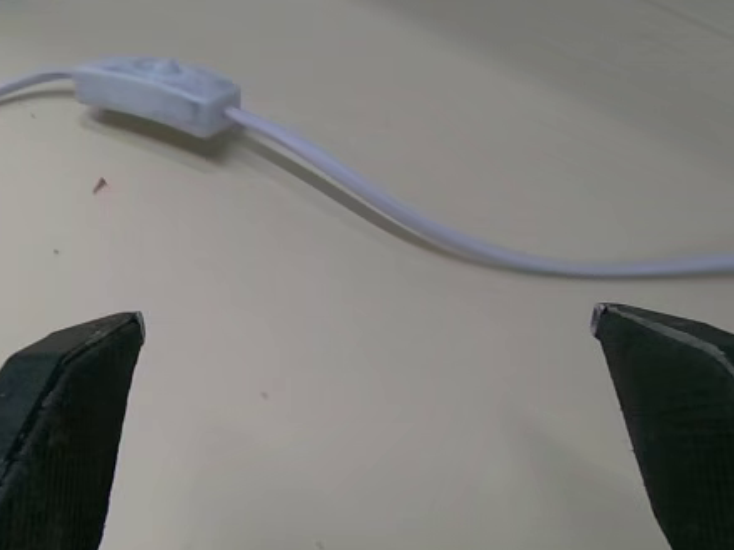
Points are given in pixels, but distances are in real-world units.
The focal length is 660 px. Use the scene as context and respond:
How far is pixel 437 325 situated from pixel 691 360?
0.119 m

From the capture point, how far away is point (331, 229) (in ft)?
0.723

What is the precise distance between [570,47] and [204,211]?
0.176 metres

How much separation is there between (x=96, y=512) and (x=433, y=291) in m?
0.142

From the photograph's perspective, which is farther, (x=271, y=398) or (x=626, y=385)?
(x=271, y=398)

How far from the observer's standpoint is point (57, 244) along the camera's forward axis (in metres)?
0.208

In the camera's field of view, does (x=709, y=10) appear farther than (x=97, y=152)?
Yes

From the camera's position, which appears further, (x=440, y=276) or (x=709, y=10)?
(x=709, y=10)

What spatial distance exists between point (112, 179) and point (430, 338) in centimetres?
12.4

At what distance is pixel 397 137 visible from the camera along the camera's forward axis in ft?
0.811

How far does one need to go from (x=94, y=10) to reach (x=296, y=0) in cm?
9.0

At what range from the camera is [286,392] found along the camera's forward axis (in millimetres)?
175

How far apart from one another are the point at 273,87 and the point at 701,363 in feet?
0.696

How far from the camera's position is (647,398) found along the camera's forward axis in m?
0.092

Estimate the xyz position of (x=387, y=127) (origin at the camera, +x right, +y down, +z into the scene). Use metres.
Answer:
(0.007, -0.055, 0.250)

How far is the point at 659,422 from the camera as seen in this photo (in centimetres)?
8.9

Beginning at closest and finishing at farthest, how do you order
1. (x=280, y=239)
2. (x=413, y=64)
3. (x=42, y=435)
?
(x=42, y=435)
(x=280, y=239)
(x=413, y=64)

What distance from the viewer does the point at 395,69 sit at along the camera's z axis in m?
0.272

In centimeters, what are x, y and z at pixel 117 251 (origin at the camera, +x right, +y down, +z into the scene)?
(-8.1, -0.8, 20.9)

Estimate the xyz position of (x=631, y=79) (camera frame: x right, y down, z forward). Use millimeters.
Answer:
(109, -81, 282)

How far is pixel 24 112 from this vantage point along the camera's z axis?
0.782ft

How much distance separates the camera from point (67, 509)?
0.227 feet

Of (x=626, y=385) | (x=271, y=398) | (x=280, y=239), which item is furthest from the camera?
(x=280, y=239)
